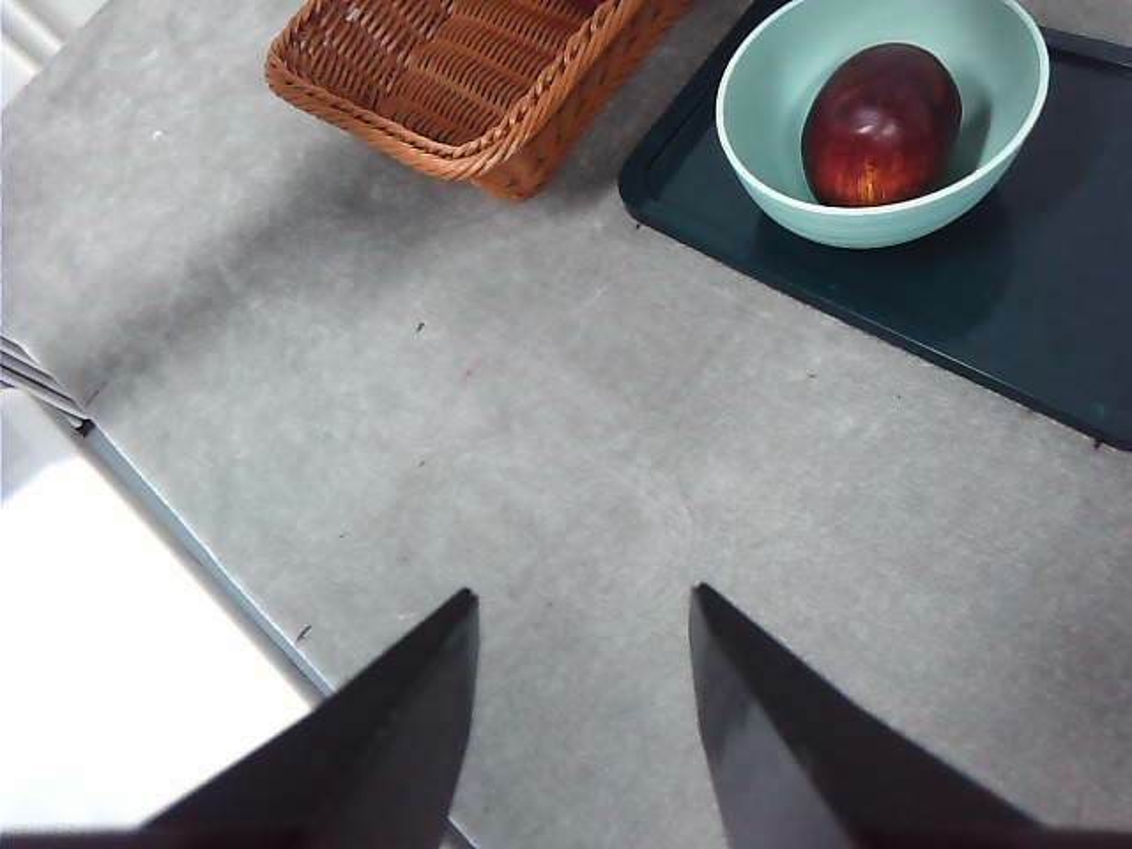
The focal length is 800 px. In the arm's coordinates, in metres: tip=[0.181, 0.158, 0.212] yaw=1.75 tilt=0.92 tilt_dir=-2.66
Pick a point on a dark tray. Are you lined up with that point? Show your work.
Dark tray: pixel (1012, 296)
Going straight down, the gripper lands at: (772, 752)
Offset right in the picture ≈ 0.111 m
Offset up in the picture ≈ 0.163 m
Picture right, in the arm's axes = (cos(yaw), sin(yaw)) = (cos(1.75), sin(1.75)) = (-0.178, 0.984)
Picture up, in the arm's axes = (-sin(yaw), cos(yaw)) = (-0.984, -0.178)
Move = offset right × picture right + offset up × picture up = 0.111 × (-0.178, 0.984) + 0.163 × (-0.984, -0.178) = (-0.180, 0.080) m
Target = tip + move = (0.181, 0.158) + (-0.180, 0.080) = (0.001, 0.238) m
Length of the move = √((-0.180)² + 0.080²) = 0.197 m
Lined up (within 0.02 m)? 0.197 ≥ 0.02, so no
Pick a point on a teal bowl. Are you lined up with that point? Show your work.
Teal bowl: pixel (987, 43)
Going straight down, the gripper lands at: (772, 752)
Offset right in the picture ≈ 0.117 m
Offset up in the picture ≈ 0.250 m
Picture right, in the arm's axes = (cos(yaw), sin(yaw)) = (cos(1.75), sin(1.75)) = (-0.178, 0.984)
Picture up, in the arm's axes = (-sin(yaw), cos(yaw)) = (-0.984, -0.178)
Move = offset right × picture right + offset up × picture up = 0.117 × (-0.178, 0.984) + 0.250 × (-0.984, -0.178) = (-0.267, 0.071) m
Target = tip + move = (0.181, 0.158) + (-0.267, 0.071) = (-0.086, 0.229) m
Length of the move = √((-0.267)² + 0.071²) = 0.276 m
Lined up (within 0.02 m)? 0.276 ≥ 0.02, so no
